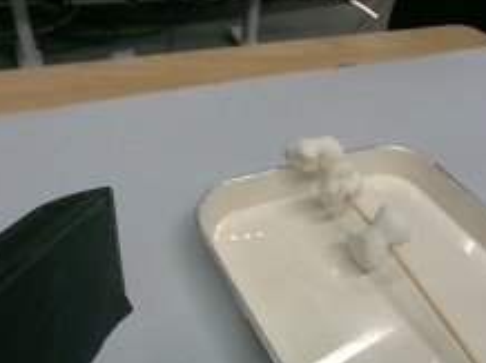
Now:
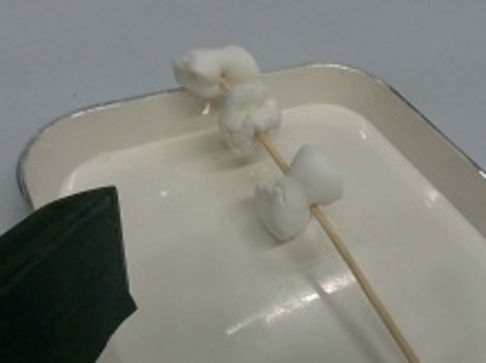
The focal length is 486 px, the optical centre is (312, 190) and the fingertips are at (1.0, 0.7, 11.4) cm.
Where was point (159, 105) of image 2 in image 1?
[275, 177]
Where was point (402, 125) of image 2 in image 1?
[443, 191]
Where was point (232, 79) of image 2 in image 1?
[327, 159]
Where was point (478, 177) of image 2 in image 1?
out of view
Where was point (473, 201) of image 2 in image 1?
out of view
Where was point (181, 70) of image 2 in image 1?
[291, 153]
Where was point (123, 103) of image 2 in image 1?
[251, 175]
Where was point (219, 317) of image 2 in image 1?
[329, 320]
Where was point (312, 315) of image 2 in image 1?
[392, 319]
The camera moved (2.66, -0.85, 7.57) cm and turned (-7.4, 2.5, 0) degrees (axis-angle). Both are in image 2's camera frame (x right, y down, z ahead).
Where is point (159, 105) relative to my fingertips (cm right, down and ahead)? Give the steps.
In image 1: (275, 177)
Lens distortion: small
With the camera's turn undone = (275, 177) rotated by (7.4, -2.5, 0) degrees = (253, 113)
Parallax in x = 253 - 159 = 94 px
Pixels from centre = 253 - 312 = -59 px
Depth = (focal length · move right - pixels from centre · move ahead) / parallax = (486 · 2.66 - (-59) · 7.57) / 94 = (1292.76 - (-446.63)) / 94 = 1739.39 / 94 = 18.5 cm
Right of the camera = (x - centre x) · depth / focal length = (159 - 312) · 18.5 / 486 = -5.8 cm
Down from the camera = (y - centre y) · depth / focal length = (105 - 190) · 18.5 / 486 = -3.2 cm
Offset = (right, down, depth) - fingertips = (-5.8, -3.2, 18.5) - (1.0, 0.7, 11.4) = (-6.8, -3.9, 7.1) cm
Would closing now pinch that exact spot? no
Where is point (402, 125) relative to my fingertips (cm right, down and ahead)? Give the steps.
In image 1: (443, 191)
Lens distortion: small, but the shift is too small to rely on once the turn is undone
Estimated depth ≈ 21.0 cm
Right of the camera = (x - centre x) · depth / focal length = (402 - 312) · 21.0 / 486 = 3.9 cm
Down from the camera = (y - centre y) · depth / focal length = (125 - 190) · 21.0 / 486 = -2.8 cm
Offset = (right, down, depth) - fingertips = (3.9, -2.8, 21.0) - (1.0, 0.7, 11.4) = (2.9, -3.5, 9.6) cm
Would closing now pinch that exact spot? no
